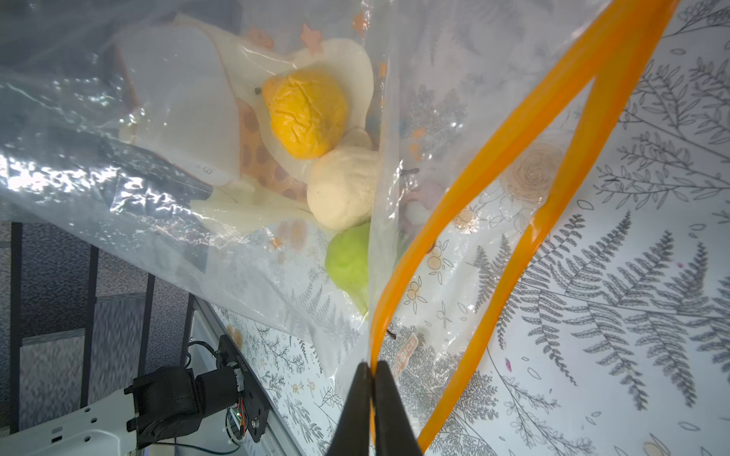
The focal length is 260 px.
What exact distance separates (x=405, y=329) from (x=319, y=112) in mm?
195

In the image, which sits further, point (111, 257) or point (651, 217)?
point (111, 257)

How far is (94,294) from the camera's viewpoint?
0.527 meters

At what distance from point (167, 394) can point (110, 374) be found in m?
0.368

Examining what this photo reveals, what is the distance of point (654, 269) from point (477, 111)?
14.6 cm

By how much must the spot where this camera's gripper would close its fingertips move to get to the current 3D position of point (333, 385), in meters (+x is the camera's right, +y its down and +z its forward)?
(-0.043, 0.123, 0.208)

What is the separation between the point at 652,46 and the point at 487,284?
16.1 cm

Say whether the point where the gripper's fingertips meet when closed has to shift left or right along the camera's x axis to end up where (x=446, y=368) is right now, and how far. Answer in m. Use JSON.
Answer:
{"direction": "right", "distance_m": 0.065}

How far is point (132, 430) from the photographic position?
33.1cm

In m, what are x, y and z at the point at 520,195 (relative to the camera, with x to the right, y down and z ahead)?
(0.109, -0.023, 0.184)

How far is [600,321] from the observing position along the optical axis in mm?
154

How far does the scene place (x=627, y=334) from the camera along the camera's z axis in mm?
146

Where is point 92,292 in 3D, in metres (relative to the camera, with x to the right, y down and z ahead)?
(-0.568, 0.121, 0.524)

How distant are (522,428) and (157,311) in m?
0.761

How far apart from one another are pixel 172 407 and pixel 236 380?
0.096m

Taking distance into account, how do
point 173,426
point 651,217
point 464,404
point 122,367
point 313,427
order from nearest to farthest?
point 651,217 < point 464,404 < point 313,427 < point 173,426 < point 122,367

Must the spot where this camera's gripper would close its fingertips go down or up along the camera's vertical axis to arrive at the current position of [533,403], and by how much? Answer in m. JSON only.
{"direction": "down", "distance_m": 0.060}

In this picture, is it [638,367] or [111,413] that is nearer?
[638,367]

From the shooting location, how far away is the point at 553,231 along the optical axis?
0.171 m

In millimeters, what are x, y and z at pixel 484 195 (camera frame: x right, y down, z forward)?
(91, -25, 200)

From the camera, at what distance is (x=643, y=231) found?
14.4 cm

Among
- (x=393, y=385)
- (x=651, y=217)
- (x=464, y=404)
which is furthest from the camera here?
(x=464, y=404)

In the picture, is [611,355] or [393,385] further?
[611,355]

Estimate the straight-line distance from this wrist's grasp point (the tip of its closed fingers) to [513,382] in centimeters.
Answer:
14.4

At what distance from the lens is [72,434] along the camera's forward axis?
0.996 feet

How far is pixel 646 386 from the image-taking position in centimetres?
14.0

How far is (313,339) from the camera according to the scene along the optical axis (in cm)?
32.2
